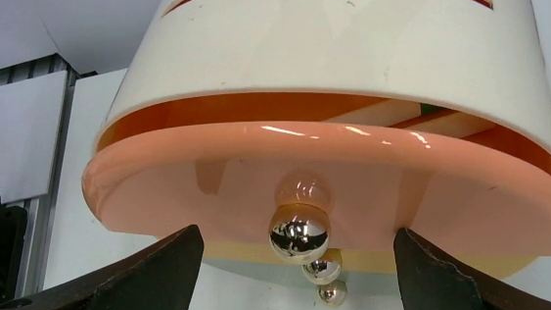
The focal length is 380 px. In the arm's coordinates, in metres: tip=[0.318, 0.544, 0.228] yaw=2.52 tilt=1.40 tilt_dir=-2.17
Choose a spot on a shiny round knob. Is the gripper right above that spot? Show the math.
Shiny round knob: pixel (298, 227)
Going straight down, the gripper lands at: (297, 236)
Error right in the image ~ 0.003 m
Error up in the image ~ 0.000 m
Image right, in the arm's axes = (cos(yaw), sin(yaw)) = (cos(2.52), sin(2.52)) = (-0.813, 0.582)
Image up, in the arm's axes = (-sin(yaw), cos(yaw)) = (-0.582, -0.813)
Move = error right * image right + error up * image up = 0.003 * (-0.813, 0.582) + 0.000 * (-0.582, -0.813) = (-0.002, 0.002) m
Target = tip + move = (0.318, 0.544) + (-0.002, 0.002) = (0.316, 0.546) m
Distance to move = sqrt((-0.002)**2 + 0.002**2) = 0.003 m
Lined up (within 0.02 m)? 0.003 < 0.02, so yes
